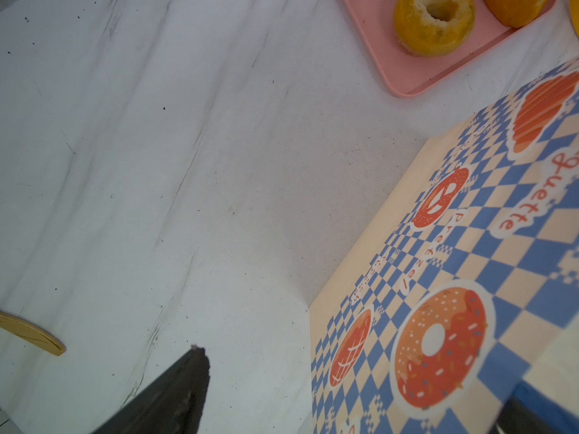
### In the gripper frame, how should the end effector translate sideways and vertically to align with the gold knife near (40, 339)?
34.8 centimetres to the left; 17.5 centimetres down

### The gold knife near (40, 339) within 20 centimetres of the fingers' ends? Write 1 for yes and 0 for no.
0

